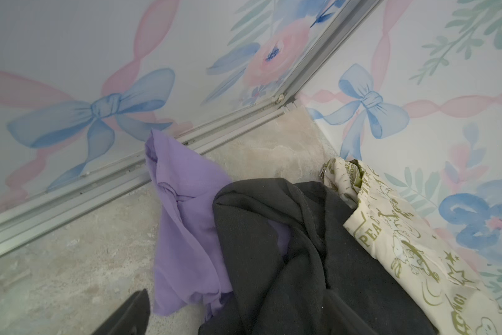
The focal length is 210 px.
- To place a caption next to the rail near x=69, y=197 inside the gap between the rail near x=69, y=197 and the gripper, should it sit to the left or right of the rail near x=69, y=197? Format: JSON
- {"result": "right"}
- Measuring the gap starting at the gripper and ending at the rail near x=69, y=197, which direction would the ruler point, from the camera's view, left or right? Format: JSON
- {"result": "left"}
